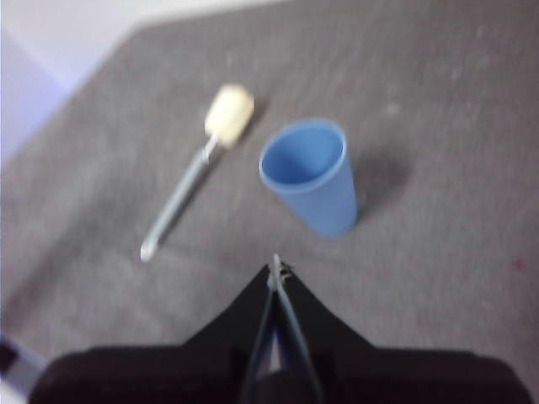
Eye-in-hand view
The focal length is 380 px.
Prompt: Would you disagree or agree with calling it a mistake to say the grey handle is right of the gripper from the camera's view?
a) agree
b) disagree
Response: a

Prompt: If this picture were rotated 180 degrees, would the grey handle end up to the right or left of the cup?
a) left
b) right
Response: b

